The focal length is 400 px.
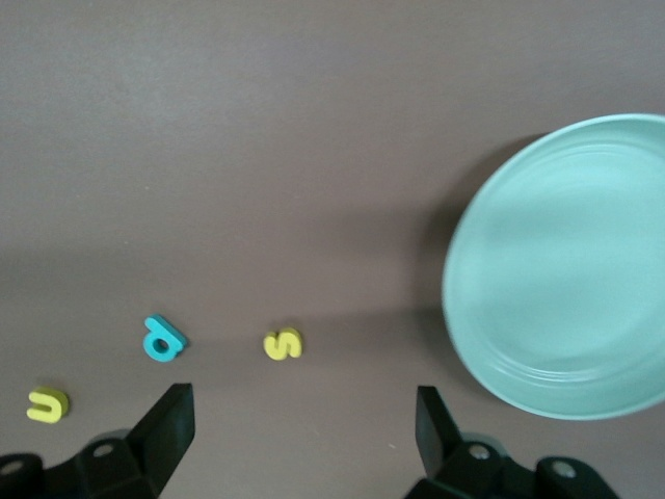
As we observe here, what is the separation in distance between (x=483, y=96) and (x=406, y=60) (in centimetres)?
5.2

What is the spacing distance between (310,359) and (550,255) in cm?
17.8

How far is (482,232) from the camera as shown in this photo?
0.831 ft

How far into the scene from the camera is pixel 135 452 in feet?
0.37

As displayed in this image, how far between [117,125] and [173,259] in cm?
9.2

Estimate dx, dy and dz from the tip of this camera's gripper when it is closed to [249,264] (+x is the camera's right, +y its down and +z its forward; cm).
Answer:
(-4.7, -5.1, 10.9)

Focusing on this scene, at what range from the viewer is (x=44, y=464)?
312 millimetres

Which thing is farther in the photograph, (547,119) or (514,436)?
(514,436)

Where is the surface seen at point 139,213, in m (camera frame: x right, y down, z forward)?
(-0.129, -0.025, 0.265)

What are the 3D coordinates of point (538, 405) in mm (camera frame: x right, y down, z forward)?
(140, 106, 274)

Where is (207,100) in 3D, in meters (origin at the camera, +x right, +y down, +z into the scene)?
(-0.079, -0.094, 0.248)

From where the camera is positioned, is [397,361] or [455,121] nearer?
[455,121]

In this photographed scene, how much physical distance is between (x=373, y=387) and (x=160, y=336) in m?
0.15

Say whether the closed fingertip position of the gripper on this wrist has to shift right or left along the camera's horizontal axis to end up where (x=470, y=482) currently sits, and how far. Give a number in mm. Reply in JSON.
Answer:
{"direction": "right", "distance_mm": 43}

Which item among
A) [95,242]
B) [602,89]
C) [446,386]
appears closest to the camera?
[602,89]

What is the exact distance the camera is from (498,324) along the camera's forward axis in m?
0.27

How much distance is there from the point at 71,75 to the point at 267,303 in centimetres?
18.8

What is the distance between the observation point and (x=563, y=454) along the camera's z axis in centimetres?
30.5

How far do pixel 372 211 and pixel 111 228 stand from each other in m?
0.17

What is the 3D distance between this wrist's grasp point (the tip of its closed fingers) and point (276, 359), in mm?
126

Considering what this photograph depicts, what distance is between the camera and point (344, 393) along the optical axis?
295 millimetres

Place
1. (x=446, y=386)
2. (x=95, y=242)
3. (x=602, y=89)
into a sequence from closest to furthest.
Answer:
(x=602, y=89)
(x=95, y=242)
(x=446, y=386)

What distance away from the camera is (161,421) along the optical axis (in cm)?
12.3

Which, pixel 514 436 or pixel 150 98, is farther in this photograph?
pixel 514 436

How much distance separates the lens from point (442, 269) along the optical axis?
0.27 metres

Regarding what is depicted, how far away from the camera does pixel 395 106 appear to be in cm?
24.8

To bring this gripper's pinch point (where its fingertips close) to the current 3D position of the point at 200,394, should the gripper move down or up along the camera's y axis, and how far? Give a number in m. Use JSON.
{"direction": "down", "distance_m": 0.046}
